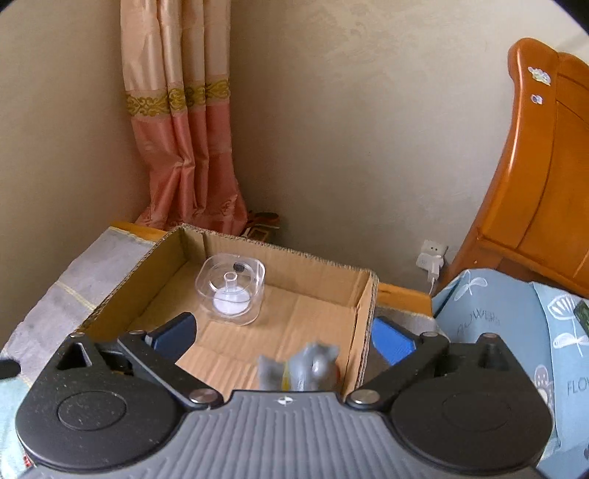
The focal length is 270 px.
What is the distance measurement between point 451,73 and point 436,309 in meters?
0.632

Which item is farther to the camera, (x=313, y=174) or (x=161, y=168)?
(x=313, y=174)

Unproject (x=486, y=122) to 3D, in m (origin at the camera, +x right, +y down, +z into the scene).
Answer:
(0.525, -0.342, 0.512)

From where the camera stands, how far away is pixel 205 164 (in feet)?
2.068

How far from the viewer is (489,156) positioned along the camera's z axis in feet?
1.837

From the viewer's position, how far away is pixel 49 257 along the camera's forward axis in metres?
0.455

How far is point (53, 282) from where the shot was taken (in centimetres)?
47.4

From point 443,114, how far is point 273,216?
0.642 meters

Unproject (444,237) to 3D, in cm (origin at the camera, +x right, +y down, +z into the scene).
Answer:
(49.7, -5.2, 75.9)

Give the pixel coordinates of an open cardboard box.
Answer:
(362, 321)

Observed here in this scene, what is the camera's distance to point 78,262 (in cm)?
35.7

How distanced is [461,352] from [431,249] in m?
0.841

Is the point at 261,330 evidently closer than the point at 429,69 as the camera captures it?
Yes

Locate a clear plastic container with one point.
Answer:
[231,290]

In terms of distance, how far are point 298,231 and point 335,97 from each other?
18.86 inches

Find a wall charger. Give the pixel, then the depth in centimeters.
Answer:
(432,262), 79.4 centimeters

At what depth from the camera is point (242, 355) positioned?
268 millimetres

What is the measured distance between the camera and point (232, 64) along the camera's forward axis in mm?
681

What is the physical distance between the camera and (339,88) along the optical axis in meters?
0.633

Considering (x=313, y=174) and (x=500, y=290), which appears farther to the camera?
(x=313, y=174)
